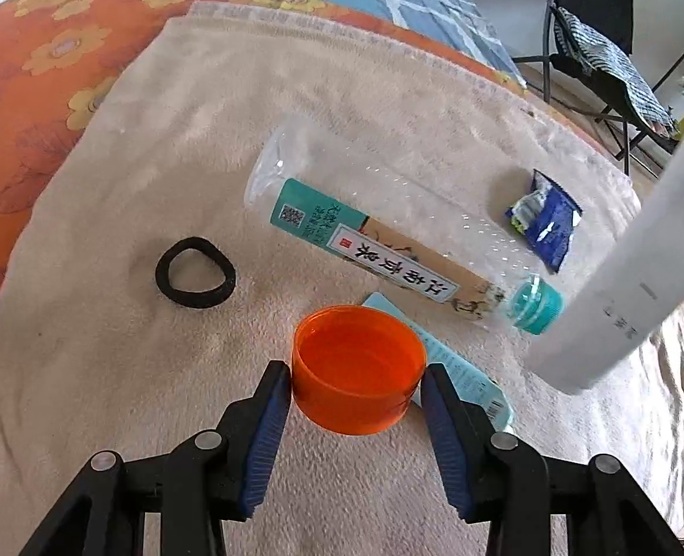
Along the viewing direction, how far away is the point at (237, 327)? Answer: ~16.5 centimeters
Locate the beige blanket and estimate the distance from the camera (cm). Answer: (147, 156), 19.2 centimeters
Where in the image do you see a teal packet, and how far from the camera (in cm)? Answer: (461, 374), 17.8 centimeters
Locate the crumpled blue wrapper and estimate the distance from the camera (cm). Answer: (546, 221), 25.7 centimeters
Find the orange cap. Give the pixel, then the depth in cm. Answer: (358, 374), 12.7 centimeters
